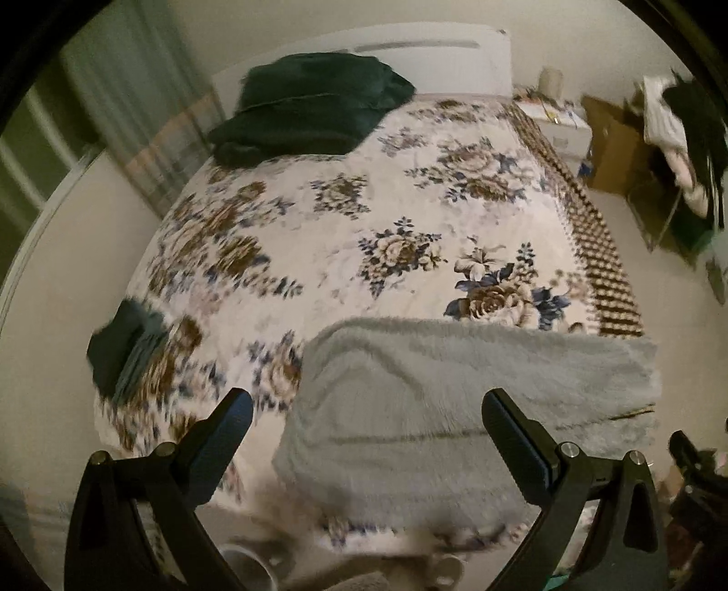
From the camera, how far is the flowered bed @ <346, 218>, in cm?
78.6 cm

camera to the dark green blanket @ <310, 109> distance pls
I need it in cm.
94.5 cm

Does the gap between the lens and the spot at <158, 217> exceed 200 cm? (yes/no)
no

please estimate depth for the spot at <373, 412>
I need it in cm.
52.4 cm

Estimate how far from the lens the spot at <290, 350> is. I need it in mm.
621 mm

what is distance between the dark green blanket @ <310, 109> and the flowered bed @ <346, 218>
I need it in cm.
62.6 cm

